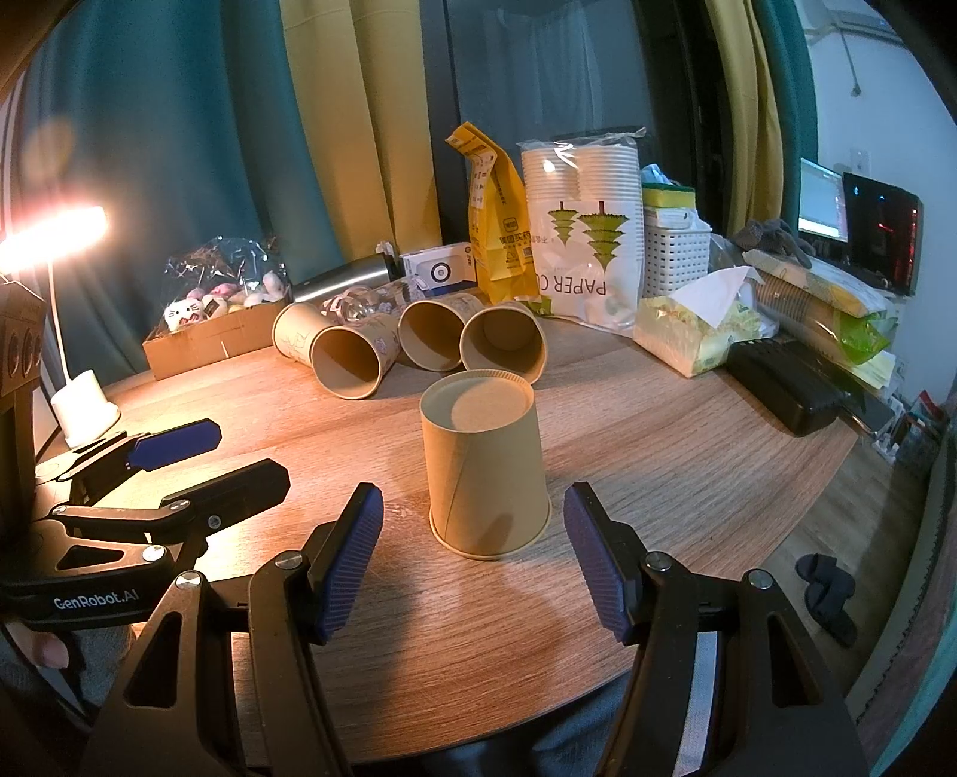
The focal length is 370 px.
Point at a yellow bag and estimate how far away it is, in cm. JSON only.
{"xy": [496, 220], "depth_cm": 45.4}
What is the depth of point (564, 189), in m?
0.35
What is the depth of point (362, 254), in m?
0.55
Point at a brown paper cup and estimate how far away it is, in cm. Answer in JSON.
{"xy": [486, 471], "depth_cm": 15.3}
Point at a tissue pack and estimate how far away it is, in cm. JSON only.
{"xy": [700, 323], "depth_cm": 27.8}
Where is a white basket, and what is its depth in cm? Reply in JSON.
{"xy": [676, 251], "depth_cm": 35.4}
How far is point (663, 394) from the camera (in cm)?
28.0
